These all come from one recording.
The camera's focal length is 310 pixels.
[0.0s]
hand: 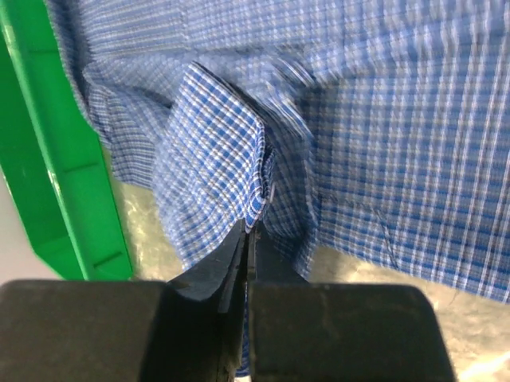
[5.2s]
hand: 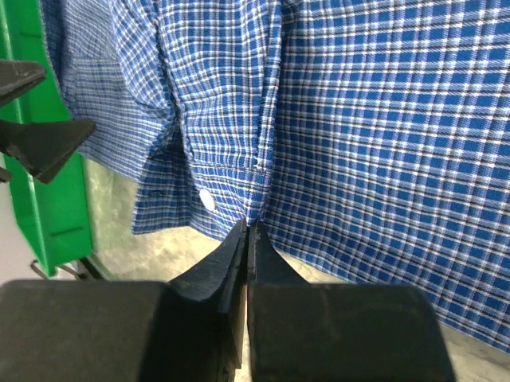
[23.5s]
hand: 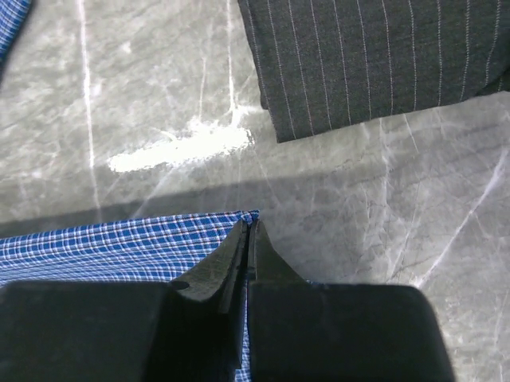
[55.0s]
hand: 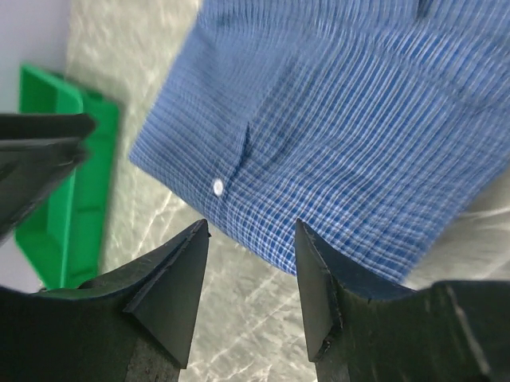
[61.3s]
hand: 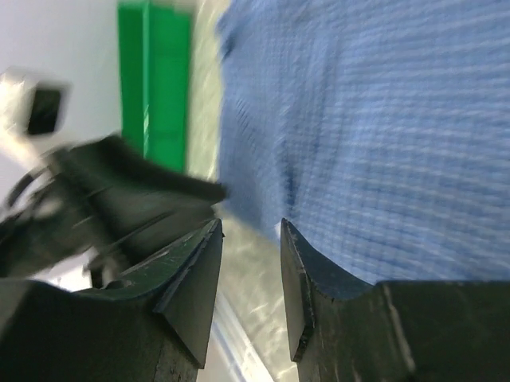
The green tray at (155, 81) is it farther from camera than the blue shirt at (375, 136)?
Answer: yes
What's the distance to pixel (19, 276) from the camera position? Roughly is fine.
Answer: around 26 centimeters
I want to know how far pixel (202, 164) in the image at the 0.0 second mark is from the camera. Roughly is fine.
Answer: around 19 centimeters
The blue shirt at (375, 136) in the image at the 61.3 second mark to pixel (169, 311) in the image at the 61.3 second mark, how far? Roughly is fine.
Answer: around 15 centimeters
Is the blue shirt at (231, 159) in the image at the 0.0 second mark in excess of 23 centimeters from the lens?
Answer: no
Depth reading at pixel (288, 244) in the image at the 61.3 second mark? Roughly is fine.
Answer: around 11 centimeters
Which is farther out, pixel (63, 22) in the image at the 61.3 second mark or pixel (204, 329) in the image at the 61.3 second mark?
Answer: pixel (63, 22) in the image at the 61.3 second mark
